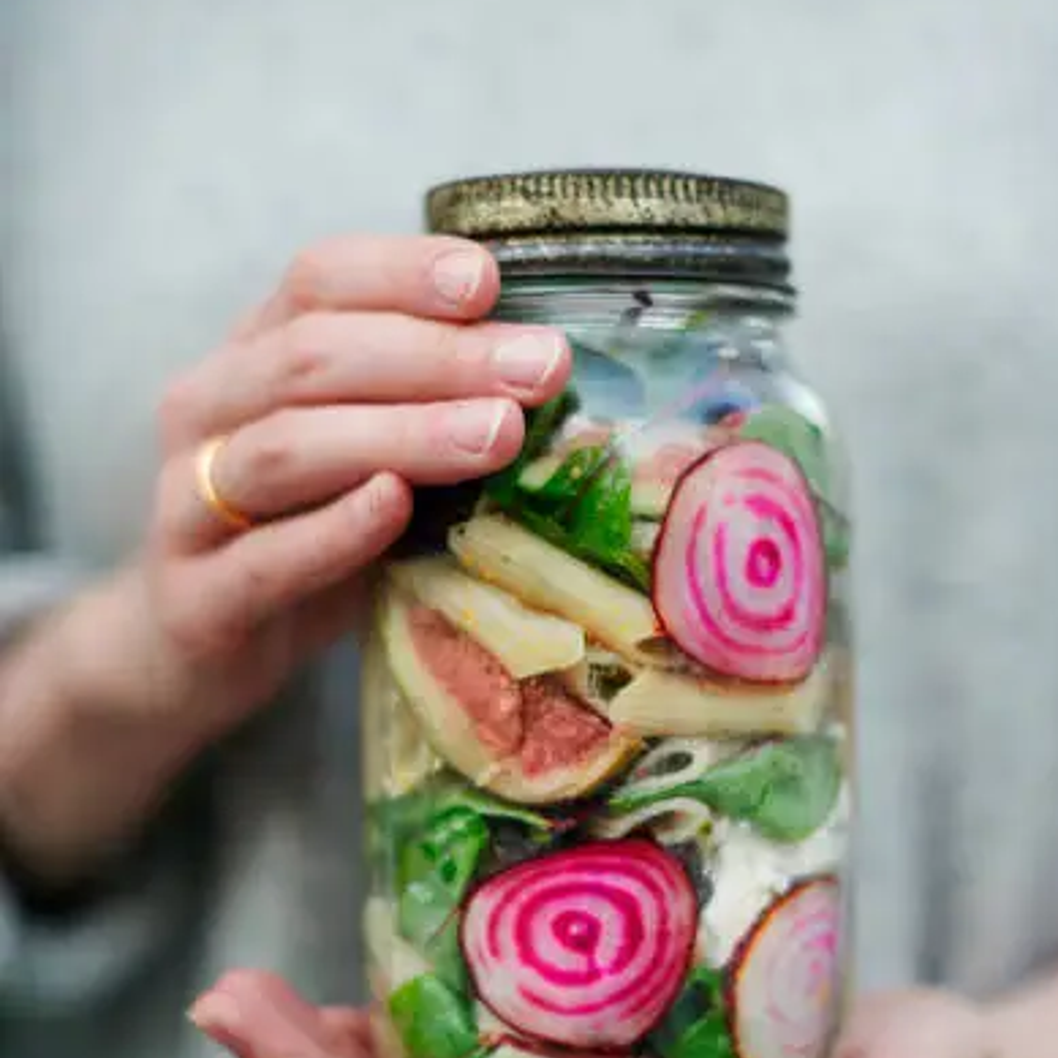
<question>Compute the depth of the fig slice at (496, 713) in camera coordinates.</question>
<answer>about 563 millimeters</answer>
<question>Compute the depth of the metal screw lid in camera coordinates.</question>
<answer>about 554 millimeters</answer>
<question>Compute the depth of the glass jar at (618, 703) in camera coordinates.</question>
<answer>about 555 millimeters</answer>
